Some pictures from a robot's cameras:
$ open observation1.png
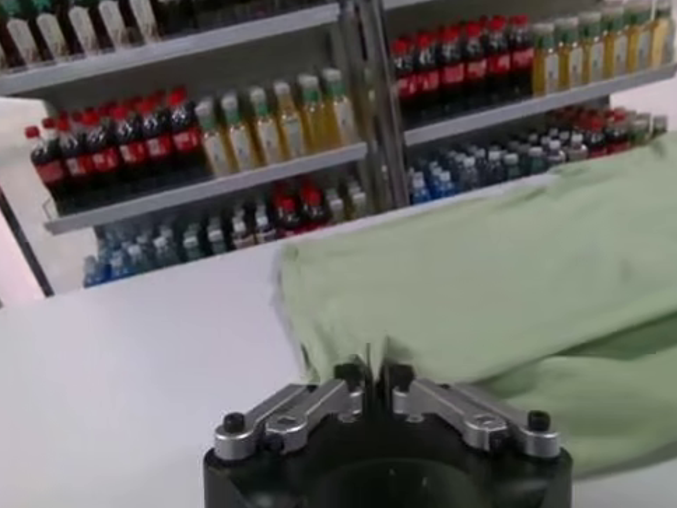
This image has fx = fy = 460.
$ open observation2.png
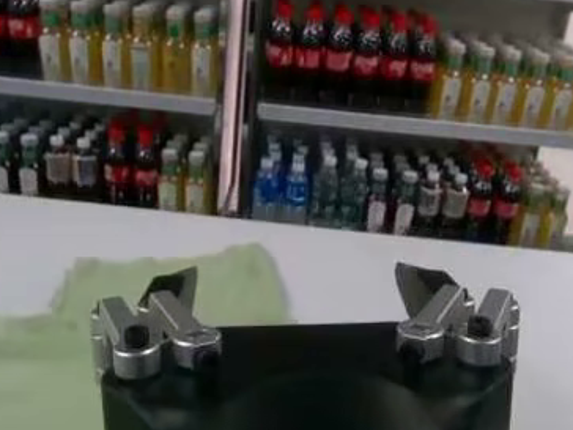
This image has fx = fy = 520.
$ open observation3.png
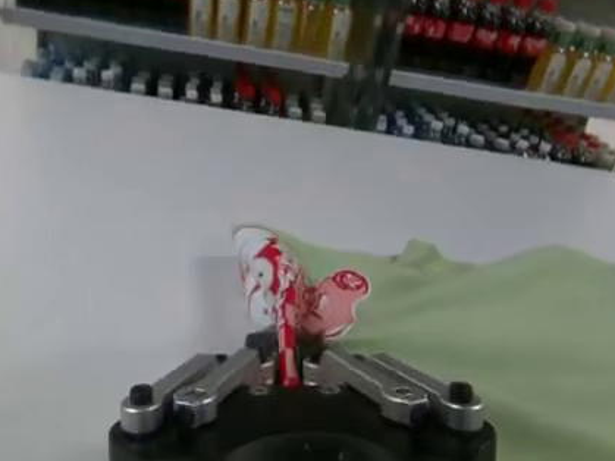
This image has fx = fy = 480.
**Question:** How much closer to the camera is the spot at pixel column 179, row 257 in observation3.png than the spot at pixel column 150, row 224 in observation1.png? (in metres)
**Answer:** 1.17 metres

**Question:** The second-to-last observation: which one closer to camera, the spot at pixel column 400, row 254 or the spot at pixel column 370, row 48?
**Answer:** the spot at pixel column 400, row 254

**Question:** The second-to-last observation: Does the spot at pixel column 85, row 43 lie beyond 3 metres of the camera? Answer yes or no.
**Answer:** no

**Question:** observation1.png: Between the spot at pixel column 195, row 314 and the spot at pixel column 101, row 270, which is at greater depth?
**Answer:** the spot at pixel column 101, row 270

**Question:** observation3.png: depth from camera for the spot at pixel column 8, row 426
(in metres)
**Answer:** 0.17 metres

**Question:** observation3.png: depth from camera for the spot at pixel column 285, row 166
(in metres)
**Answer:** 0.43 metres

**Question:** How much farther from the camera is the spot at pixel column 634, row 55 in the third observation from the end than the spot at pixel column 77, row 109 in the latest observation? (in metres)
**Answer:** 0.87 metres

